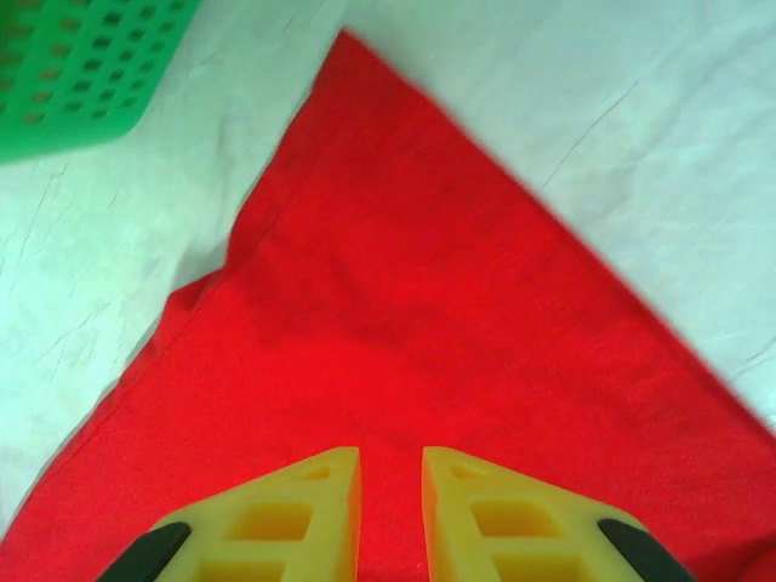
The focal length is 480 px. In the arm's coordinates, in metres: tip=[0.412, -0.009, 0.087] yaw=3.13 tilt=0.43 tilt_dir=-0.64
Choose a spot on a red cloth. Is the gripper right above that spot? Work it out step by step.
Red cloth: pixel (400, 306)
Spot straight below the gripper: (465, 351)
Gap right in the picture ~ -0.022 m
Gap up in the picture ~ 0.014 m
Picture right, in the arm's axes = (cos(yaw), sin(yaw)) = (cos(3.13), sin(3.13)) = (-1.000, 0.012)
Picture up, in the arm's axes = (-sin(yaw), cos(yaw)) = (-0.012, -1.000)
Move = gap right * picture right + gap up * picture up = -0.022 * (-1.000, 0.012) + 0.014 * (-0.012, -1.000) = (0.022, -0.014) m
Goal = tip + move = (0.412, -0.009) + (0.022, -0.014) = (0.434, -0.023) m
Length of the move = sqrt(0.022**2 + (-0.014)**2) = 0.026 m
Lined up (within 0.02 m)? 0.026 >= 0.02, so no
